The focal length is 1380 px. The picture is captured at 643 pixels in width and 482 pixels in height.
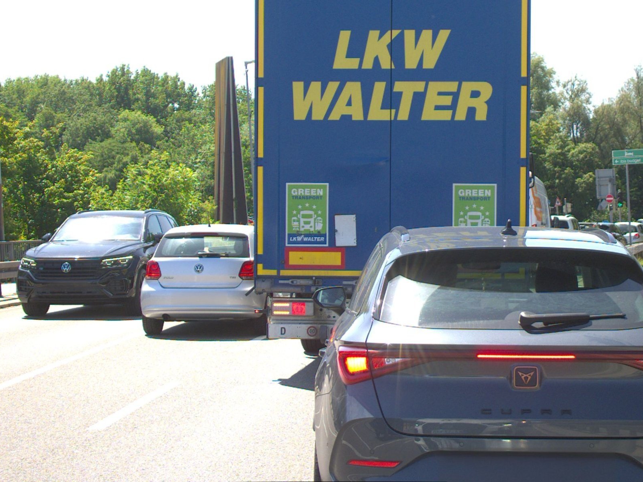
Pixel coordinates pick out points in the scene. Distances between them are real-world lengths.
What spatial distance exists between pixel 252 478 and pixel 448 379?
117 inches

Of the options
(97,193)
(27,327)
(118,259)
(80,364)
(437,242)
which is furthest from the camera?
(97,193)

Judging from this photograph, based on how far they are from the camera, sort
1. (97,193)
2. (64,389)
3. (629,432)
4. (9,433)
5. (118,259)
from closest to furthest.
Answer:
(629,432)
(9,433)
(64,389)
(118,259)
(97,193)

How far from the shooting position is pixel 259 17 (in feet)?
42.0

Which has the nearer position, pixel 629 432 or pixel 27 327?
pixel 629 432

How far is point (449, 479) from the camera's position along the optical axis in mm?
5300

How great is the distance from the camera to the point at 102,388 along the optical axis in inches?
488

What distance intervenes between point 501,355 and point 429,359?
28 centimetres

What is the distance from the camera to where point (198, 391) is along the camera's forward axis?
40.2ft

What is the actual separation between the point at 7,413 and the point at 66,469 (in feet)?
8.36

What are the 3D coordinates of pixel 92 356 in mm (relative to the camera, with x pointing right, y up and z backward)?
(-2512, -1267, -15165)

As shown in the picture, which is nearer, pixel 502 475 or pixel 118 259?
pixel 502 475

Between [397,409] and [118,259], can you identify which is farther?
[118,259]

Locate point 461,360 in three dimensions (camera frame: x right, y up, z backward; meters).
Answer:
(0.54, -0.46, -5.36)

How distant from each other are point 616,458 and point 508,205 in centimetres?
740

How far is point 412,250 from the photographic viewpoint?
589cm

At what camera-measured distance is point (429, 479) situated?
531 cm

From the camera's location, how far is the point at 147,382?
42.3 ft

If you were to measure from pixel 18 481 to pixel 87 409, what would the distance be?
292cm

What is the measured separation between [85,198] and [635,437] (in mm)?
42648

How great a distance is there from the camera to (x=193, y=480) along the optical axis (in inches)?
319

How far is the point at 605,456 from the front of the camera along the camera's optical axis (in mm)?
5257

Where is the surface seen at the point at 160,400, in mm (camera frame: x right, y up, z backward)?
(-1335, -1323, -11490)
